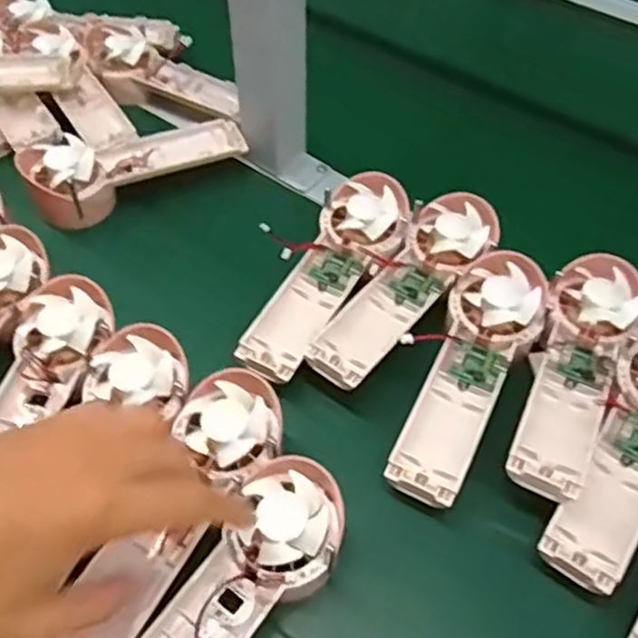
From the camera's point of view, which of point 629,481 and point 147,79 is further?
point 147,79

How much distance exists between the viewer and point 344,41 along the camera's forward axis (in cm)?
114.7

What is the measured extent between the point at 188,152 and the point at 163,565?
1.102 ft

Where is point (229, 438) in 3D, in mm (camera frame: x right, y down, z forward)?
(-50, 67, 379)

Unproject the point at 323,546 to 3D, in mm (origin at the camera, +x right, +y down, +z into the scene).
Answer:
(3, 119, 355)

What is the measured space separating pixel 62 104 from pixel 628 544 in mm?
549

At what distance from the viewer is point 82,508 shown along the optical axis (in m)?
0.262

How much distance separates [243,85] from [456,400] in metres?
0.290

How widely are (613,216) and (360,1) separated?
1.767ft

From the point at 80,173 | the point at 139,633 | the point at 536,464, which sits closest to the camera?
the point at 139,633

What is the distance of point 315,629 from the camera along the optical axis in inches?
14.34

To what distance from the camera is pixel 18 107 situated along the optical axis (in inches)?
23.58

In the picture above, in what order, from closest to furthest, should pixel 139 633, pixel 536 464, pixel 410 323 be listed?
pixel 139 633
pixel 536 464
pixel 410 323

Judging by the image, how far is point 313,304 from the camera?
1.547ft

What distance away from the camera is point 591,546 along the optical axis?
0.369m

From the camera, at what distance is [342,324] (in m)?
0.447

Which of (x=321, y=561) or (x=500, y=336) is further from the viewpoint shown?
(x=500, y=336)

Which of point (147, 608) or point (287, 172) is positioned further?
point (287, 172)

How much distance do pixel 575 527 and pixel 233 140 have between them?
1.295 ft

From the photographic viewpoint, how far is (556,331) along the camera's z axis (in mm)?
443

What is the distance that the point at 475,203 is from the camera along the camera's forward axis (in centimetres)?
48.8

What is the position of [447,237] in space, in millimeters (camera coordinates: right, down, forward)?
(90, -57, 476)

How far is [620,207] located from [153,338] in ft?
2.902
